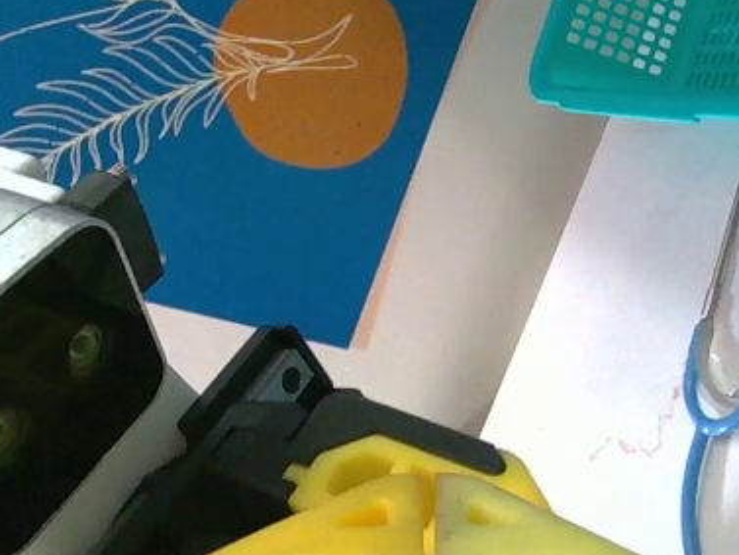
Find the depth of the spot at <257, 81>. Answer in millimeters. 613 mm.
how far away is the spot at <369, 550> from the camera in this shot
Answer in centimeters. 7.4 cm.
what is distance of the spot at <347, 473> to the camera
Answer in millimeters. 143 mm.
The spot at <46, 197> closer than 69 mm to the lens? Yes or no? No.
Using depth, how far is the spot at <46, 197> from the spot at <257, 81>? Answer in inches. 20.2 in.
